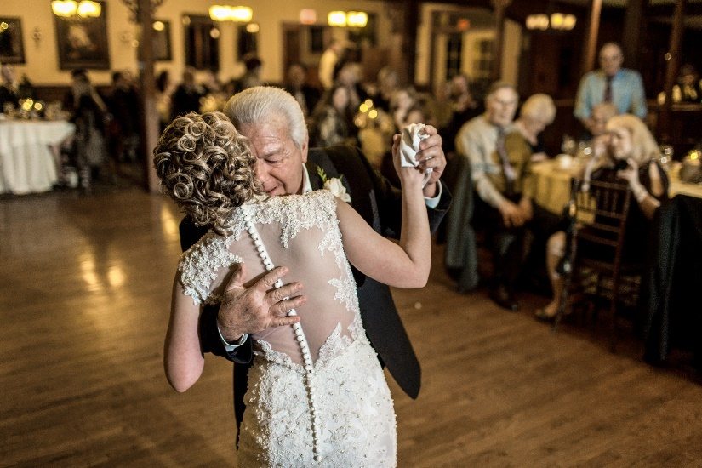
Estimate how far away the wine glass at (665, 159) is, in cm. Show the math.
Edge pixels: (666, 144), (667, 171)
Physical size ≈ 17.3 cm
Size in pixels = sqrt((667 - 666)^2 + (171 - 144)^2) = 27 px
Focal length ≈ 640 px
Depth = focal length * physical size / size in pixels = 640 * 17.3 / 27 = 410.1 cm
